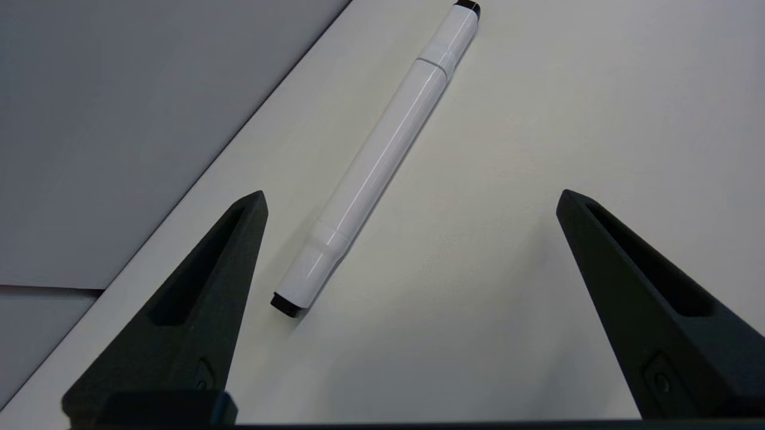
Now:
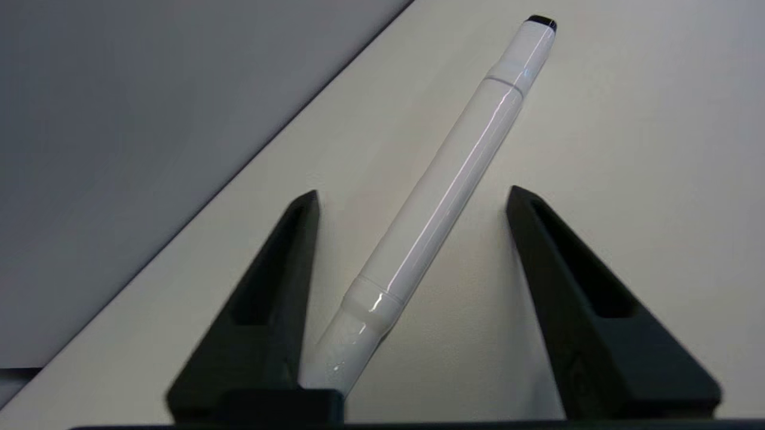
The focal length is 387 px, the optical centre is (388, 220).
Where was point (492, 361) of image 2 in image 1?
[420, 278]
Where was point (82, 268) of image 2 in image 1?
[123, 219]
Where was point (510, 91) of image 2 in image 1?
[435, 70]
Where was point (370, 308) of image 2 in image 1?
[326, 242]
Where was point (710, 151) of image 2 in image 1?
[607, 112]
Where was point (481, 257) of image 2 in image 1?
[416, 203]
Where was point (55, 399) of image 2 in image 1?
[116, 310]
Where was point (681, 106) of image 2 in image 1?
[590, 72]
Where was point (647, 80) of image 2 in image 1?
[565, 49]
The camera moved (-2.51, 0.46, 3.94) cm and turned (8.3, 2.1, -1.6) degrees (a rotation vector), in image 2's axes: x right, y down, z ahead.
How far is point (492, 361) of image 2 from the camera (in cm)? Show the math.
In image 1: (420, 278)
Lens distortion: small
With the camera's turn undone = (420, 278) rotated by (-8.3, -2.1, 1.6) degrees = (404, 338)
Parallax in x = 404 - 492 = -88 px
Pixels from centre = 404 - 388 = 16 px
Depth = (focal length * move right - pixels from centre * move ahead) / parallax = (387 * (-2.51) - 16 * 3.94) / (-88) = (-971.37 - 63.04) / (-88) = -1034.41 / (-88) = 11.8 cm
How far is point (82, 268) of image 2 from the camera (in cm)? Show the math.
In image 1: (123, 219)
Lens distortion: small
With the camera's turn undone = (123, 219) rotated by (-8.3, -2.1, 1.6) degrees = (98, 268)
Parallax in x = 98 - 82 = 16 px
Pixels from centre = 98 - 388 = -290 px
Depth = (focal length * move right - pixels from centre * move ahead) / parallax = (387 * (-2.51) - (-290) * 3.94) / 16 = (-971.37 - (-1142.6)) / 16 = 171.23 / 16 = 10.7 cm
